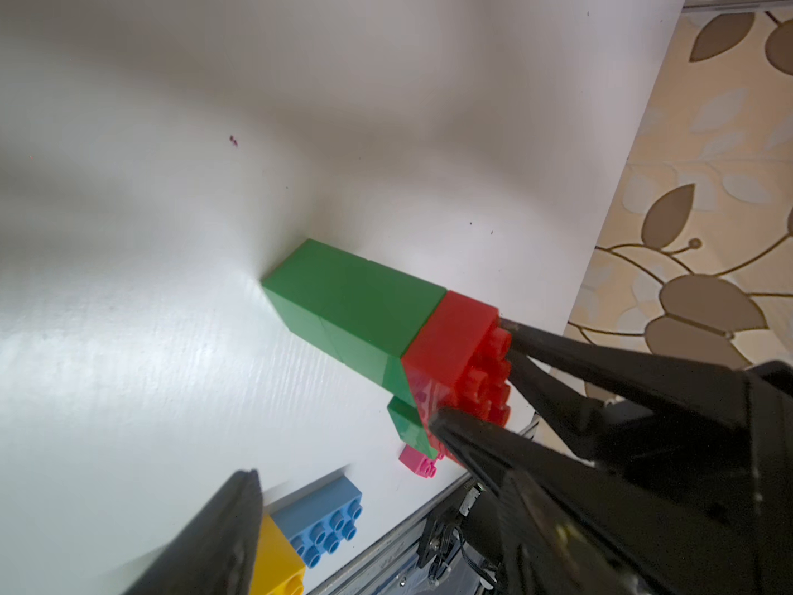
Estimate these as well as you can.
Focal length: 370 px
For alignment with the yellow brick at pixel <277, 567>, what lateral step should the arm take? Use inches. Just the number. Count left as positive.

2.1

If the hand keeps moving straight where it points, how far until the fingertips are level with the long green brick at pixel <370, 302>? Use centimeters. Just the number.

6.3

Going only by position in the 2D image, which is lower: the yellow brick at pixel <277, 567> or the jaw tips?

the yellow brick at pixel <277, 567>

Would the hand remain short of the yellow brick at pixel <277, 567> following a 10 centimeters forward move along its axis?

nope

